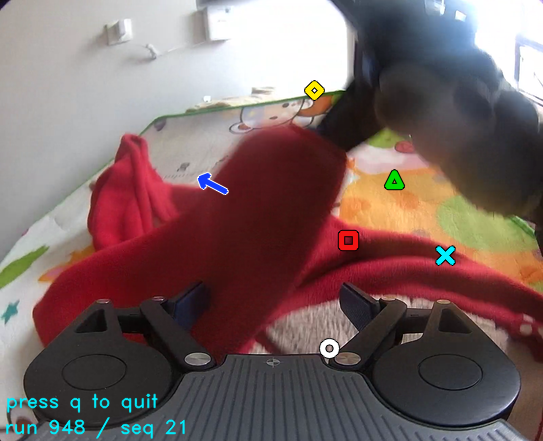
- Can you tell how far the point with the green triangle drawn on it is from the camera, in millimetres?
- ~355 millimeters.
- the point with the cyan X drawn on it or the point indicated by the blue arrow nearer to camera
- The point with the cyan X drawn on it.
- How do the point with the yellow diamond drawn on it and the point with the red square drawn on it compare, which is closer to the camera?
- The point with the red square drawn on it.
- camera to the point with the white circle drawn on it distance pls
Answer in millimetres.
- ~145 millimeters.
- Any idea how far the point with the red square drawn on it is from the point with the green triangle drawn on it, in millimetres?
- ~205 millimeters.
